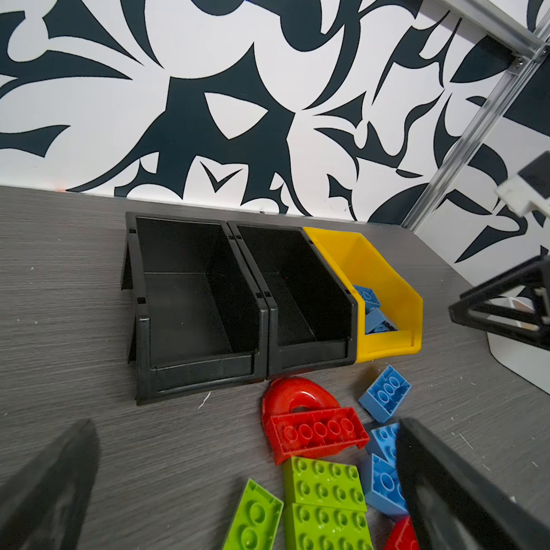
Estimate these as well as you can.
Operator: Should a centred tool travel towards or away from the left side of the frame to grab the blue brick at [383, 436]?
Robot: away from
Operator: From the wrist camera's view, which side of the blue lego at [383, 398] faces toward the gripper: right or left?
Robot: left
